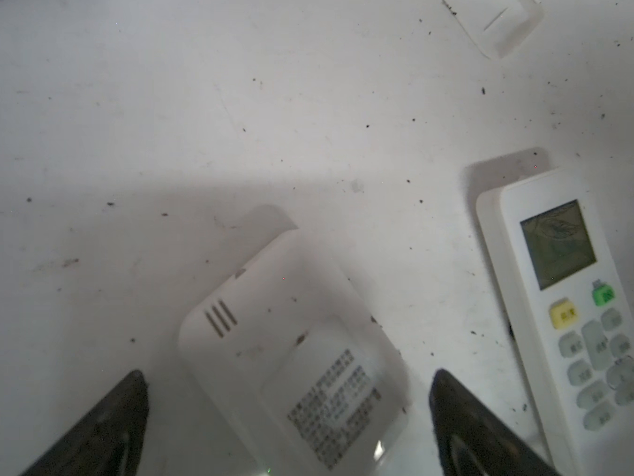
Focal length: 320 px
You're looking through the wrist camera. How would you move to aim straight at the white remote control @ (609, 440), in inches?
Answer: Right by 5.0 inches, down by 1.8 inches
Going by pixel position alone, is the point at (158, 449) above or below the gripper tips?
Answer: Below
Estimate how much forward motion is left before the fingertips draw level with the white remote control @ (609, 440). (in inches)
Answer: 0.4 inches
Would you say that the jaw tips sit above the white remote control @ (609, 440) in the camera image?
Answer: Yes
